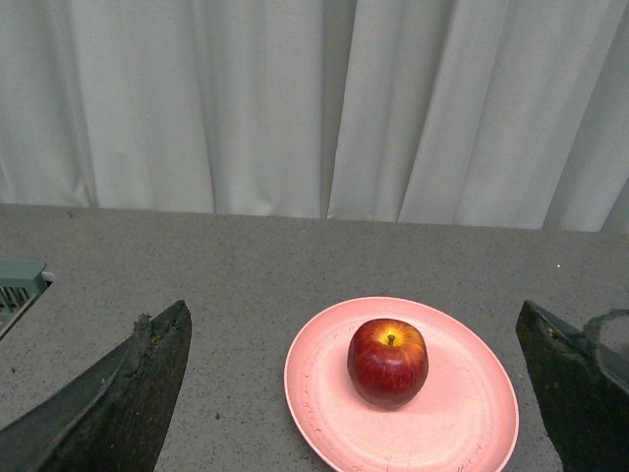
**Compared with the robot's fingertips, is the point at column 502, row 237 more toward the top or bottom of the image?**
The point at column 502, row 237 is closer to the top edge than the robot's fingertips.

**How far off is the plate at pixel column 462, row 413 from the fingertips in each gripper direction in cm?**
Head 13.6 centimeters to the right, 27.1 centimeters down and 16.8 centimeters forward.

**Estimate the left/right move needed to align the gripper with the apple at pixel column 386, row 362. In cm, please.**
It comes to 5.5 centimeters to the right.

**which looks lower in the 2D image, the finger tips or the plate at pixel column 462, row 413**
In the 2D image, the plate at pixel column 462, row 413 appears lower than the finger tips.

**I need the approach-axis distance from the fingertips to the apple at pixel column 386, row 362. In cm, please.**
About 16.9 centimeters along the axis.

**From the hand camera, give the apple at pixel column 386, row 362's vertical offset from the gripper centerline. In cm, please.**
Just 19.9 centimeters down.

